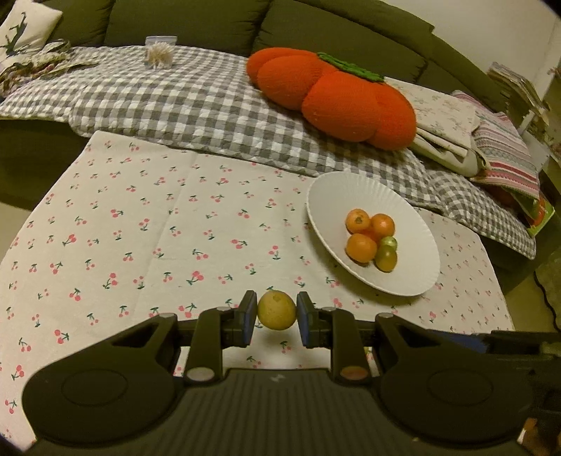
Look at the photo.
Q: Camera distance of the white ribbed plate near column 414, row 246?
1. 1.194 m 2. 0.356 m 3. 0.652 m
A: 2
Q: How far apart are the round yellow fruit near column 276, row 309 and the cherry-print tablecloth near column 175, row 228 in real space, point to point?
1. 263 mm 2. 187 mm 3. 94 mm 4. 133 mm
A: 2
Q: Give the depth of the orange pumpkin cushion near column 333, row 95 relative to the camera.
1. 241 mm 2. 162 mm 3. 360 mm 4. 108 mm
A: 3
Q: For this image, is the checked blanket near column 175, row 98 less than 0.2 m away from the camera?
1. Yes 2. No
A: 2
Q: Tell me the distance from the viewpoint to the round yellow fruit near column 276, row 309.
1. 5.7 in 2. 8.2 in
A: 1
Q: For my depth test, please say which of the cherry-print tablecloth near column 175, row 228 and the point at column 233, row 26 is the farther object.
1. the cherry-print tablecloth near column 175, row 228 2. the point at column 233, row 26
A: 2
